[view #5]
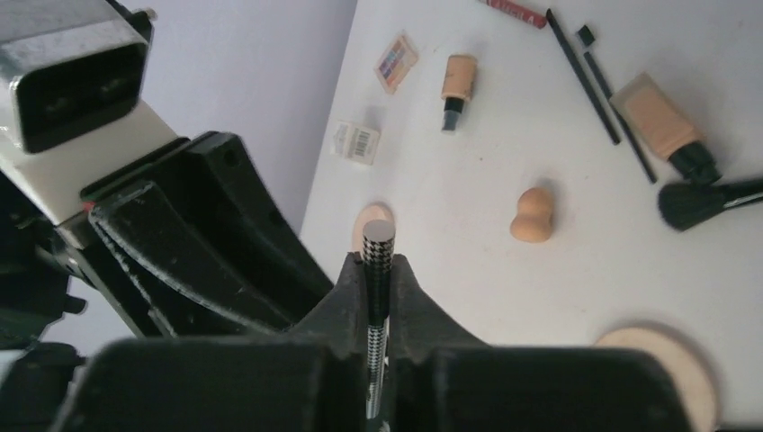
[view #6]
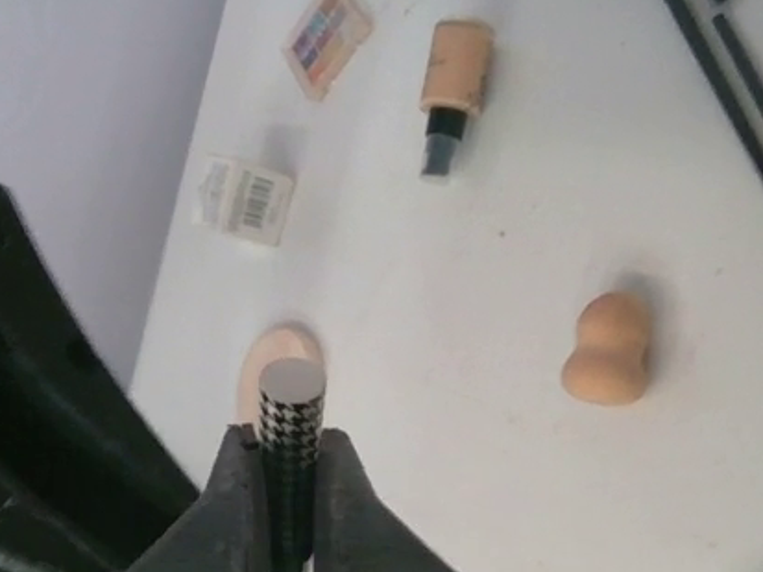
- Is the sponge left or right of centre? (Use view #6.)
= right
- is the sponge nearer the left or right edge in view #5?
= right
